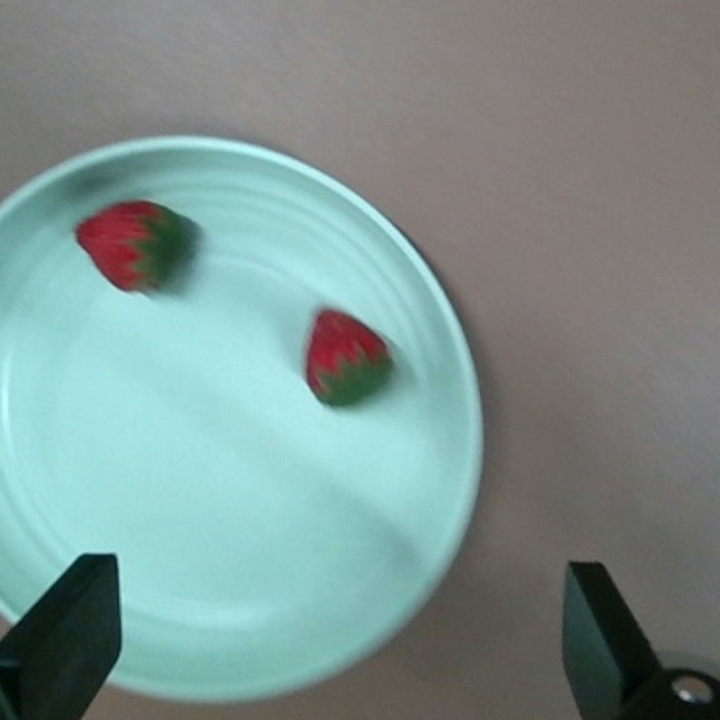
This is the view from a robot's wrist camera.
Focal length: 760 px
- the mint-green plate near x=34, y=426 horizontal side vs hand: left
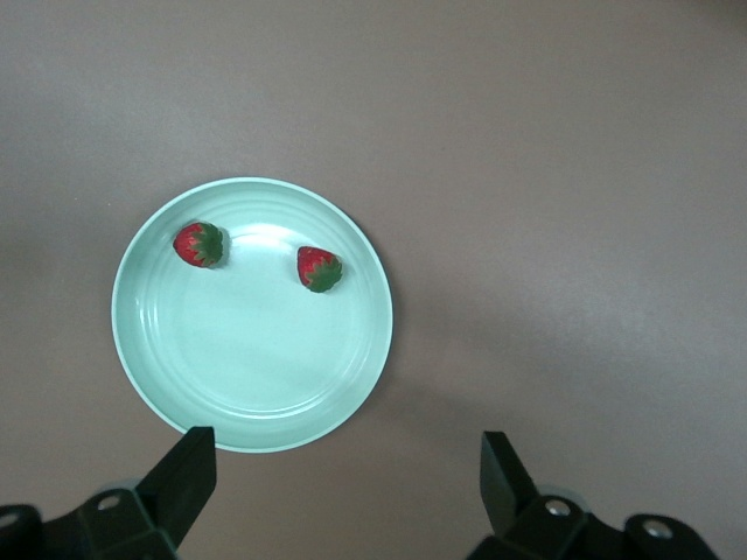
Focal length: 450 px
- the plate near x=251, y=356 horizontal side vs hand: left
